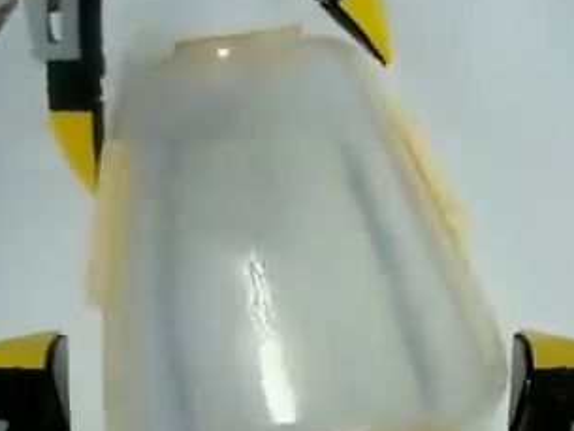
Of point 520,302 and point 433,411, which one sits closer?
point 433,411

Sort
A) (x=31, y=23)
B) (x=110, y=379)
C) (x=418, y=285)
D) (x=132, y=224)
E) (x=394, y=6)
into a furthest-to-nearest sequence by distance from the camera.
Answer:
(x=394, y=6), (x=132, y=224), (x=418, y=285), (x=110, y=379), (x=31, y=23)

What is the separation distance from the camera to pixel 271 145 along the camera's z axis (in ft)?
0.757

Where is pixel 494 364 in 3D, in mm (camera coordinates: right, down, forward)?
(90, 69, 152)

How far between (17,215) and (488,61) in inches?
14.54

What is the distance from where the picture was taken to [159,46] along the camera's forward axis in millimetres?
300

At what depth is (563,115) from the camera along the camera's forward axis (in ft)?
0.820

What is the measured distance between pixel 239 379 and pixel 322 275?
61 mm

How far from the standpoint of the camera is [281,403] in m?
0.147

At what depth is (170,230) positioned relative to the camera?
200 mm

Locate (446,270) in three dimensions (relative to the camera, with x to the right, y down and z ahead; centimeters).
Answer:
(7.8, 2.9, 18.6)

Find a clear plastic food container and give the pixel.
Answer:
(271, 290)

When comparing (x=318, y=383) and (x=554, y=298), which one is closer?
(x=318, y=383)

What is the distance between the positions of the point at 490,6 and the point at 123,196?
1.306ft

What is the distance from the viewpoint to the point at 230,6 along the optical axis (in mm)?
335

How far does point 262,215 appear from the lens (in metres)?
0.205

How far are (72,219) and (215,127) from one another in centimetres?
10.5

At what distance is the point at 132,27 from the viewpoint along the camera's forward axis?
32.1cm
